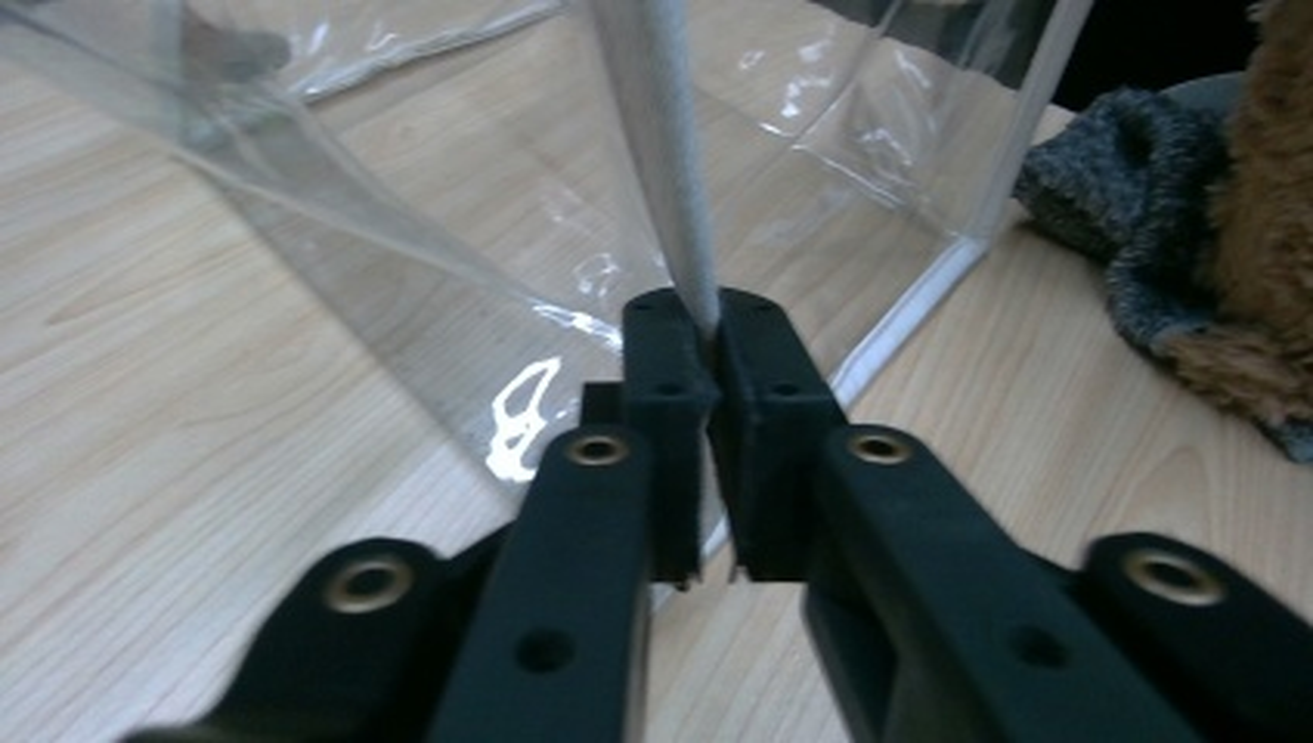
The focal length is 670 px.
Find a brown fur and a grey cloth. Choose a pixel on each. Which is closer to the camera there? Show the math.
Brown fur: at (1246, 360), depth ≈ 20.8 cm
Grey cloth: at (1113, 181), depth ≈ 23.7 cm
Depths: 20.8 < 23.7
Closer: brown fur
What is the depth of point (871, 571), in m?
0.07
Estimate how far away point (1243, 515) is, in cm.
20.1
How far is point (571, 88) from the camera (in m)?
0.31
